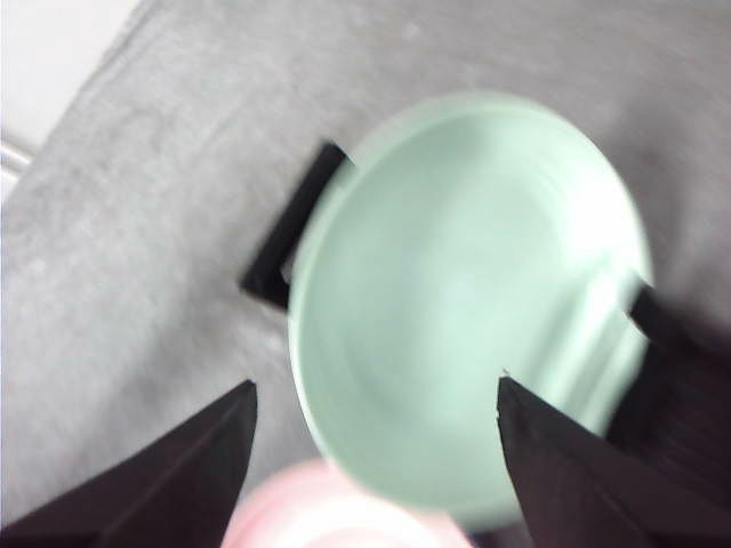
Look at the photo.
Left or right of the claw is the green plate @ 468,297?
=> Right
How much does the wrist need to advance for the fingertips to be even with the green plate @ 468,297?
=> 143 mm
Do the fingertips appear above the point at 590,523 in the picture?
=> Yes
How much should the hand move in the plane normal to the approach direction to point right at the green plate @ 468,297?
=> Right 49 mm, down 38 mm
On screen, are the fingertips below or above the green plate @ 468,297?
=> Below
